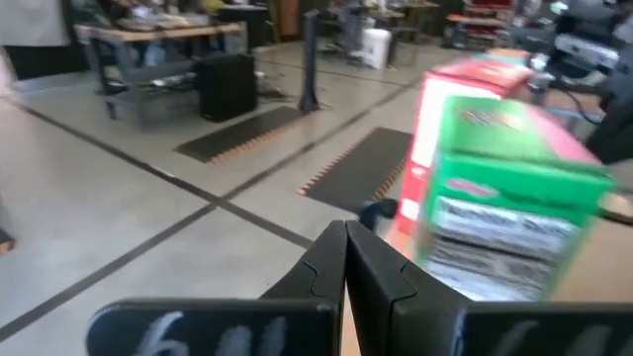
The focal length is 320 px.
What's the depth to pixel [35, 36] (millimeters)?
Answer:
3418
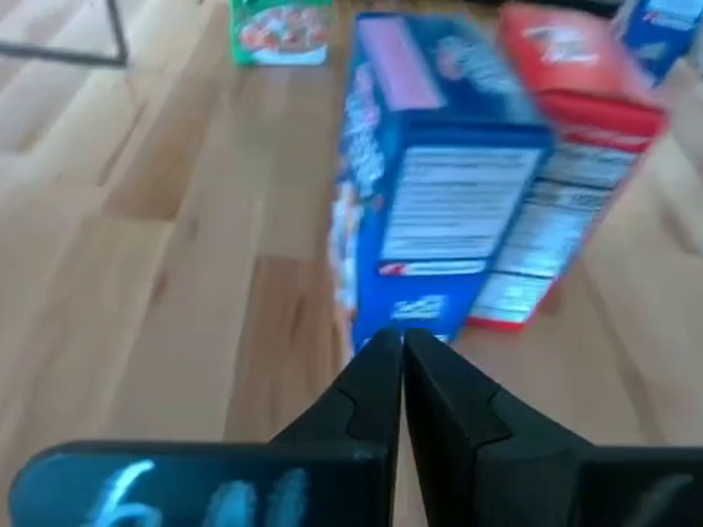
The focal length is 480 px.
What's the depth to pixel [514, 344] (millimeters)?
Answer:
226
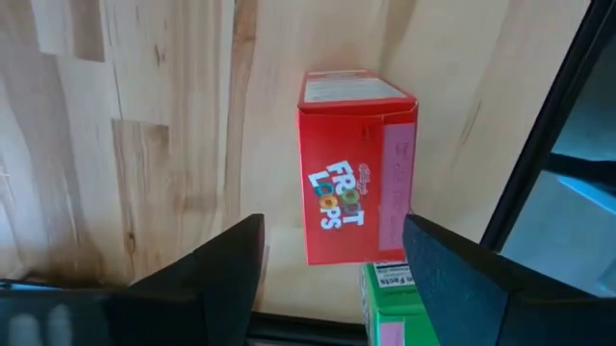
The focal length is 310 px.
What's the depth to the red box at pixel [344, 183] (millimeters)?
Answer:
120
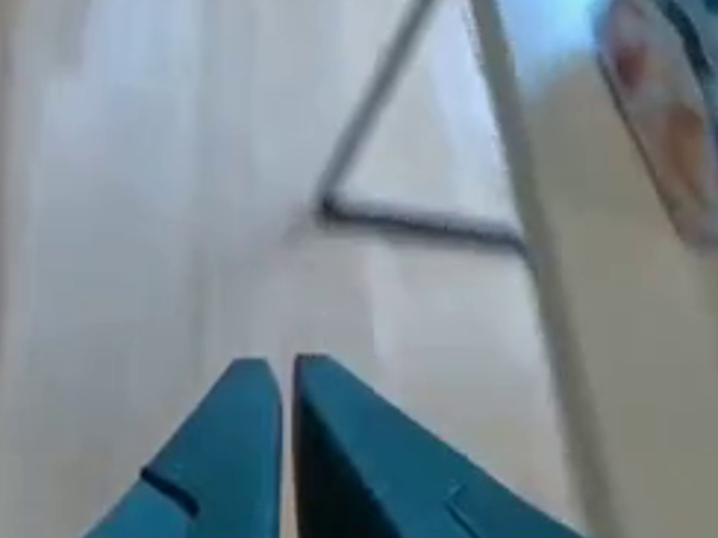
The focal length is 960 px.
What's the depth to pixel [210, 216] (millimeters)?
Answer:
375
